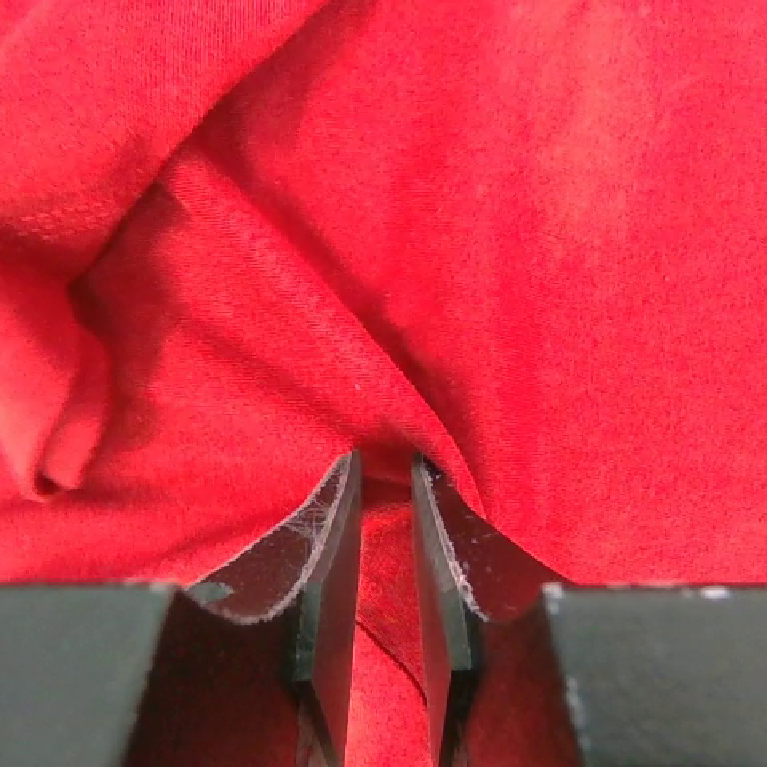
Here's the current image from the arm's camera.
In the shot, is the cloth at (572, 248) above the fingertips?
Yes

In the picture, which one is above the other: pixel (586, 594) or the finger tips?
The finger tips

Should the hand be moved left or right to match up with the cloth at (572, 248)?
Right

